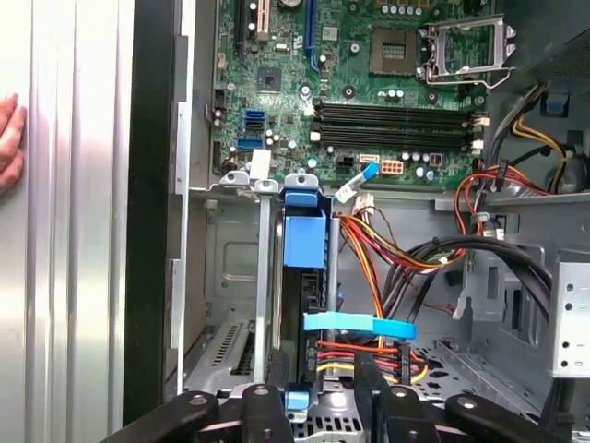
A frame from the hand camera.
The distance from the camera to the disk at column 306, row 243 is 19.1cm.
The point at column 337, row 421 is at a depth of 19.8cm.
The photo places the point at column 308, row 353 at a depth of 18.7cm.
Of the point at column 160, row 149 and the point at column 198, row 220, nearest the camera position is the point at column 160, row 149.
